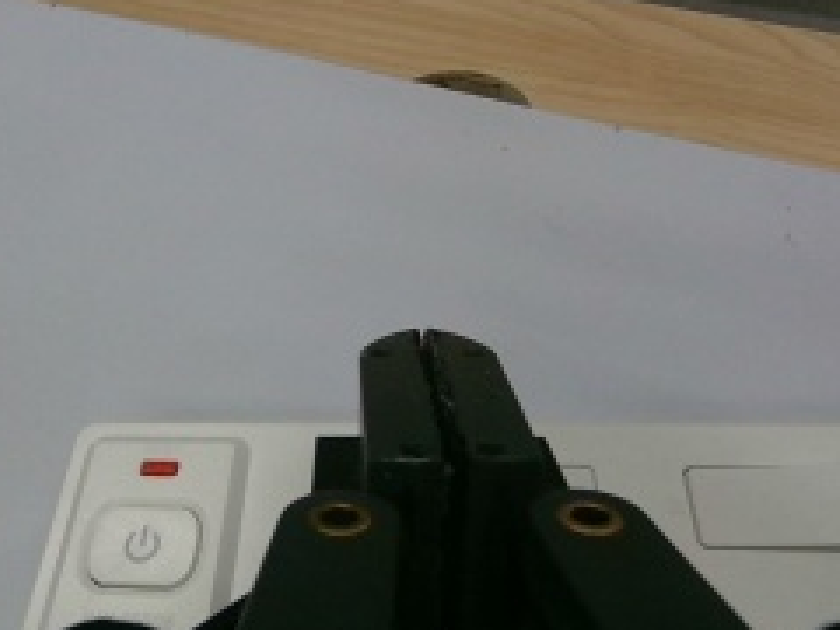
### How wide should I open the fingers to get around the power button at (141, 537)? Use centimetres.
Looks like 1.3 cm.

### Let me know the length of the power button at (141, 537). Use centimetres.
Estimated 1.8 cm.

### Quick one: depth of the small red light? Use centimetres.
That's 13.1 cm.

